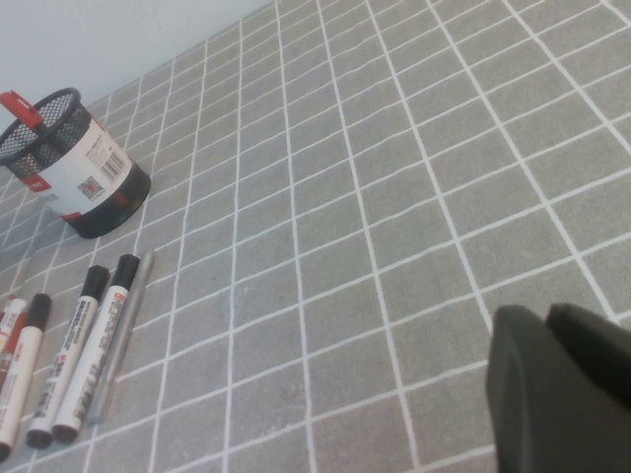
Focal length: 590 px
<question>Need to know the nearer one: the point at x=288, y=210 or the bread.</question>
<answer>No bread in this image.</answer>
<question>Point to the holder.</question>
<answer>x=74, y=163</answer>
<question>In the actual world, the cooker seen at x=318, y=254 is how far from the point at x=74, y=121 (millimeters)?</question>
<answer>Not found.</answer>
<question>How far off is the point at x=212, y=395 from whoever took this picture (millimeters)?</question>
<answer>About 335 millimetres.</answer>
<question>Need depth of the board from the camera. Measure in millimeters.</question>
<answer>No board in view.</answer>
